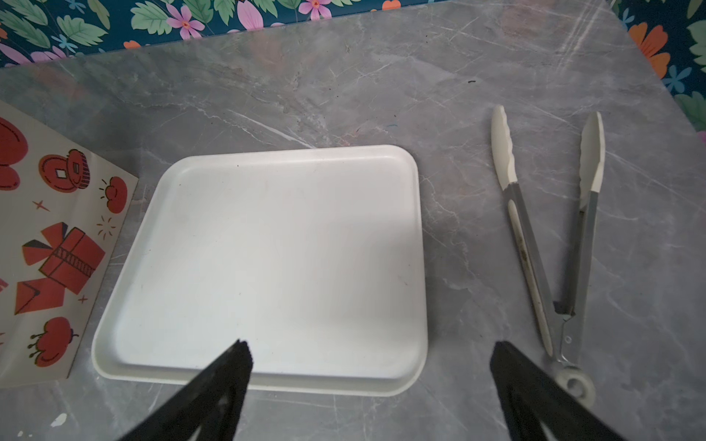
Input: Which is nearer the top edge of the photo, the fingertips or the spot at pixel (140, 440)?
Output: the fingertips
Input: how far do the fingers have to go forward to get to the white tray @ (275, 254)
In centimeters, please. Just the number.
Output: 15
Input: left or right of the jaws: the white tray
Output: left
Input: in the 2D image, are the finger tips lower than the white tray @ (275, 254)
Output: yes
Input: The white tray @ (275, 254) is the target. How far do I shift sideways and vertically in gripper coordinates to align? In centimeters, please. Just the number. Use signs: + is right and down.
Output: -9, 6
